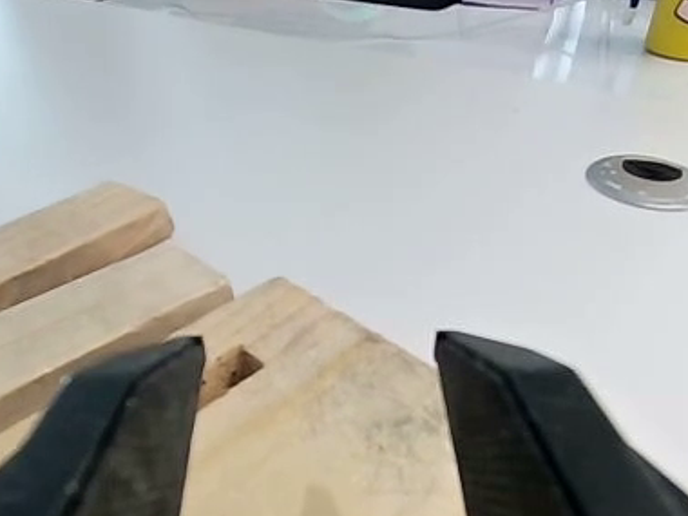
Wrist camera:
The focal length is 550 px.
**Need depth of the surface at (283, 46) from the camera. Report lengths in centimetres. Number only.**
53.4

**Estimate depth: the surface at (402, 281). Report lengths in centimetres. Number only.**
23.3

**Give the range difference of the surface at (487, 232) relative to the surface at (685, 393). Report lengths in centimetres. Number only.**
8.2

**Going by depth from the camera, is the surface at (569, 286) the nearer one relative to the surface at (428, 388)? Reply YES or NO.**
NO

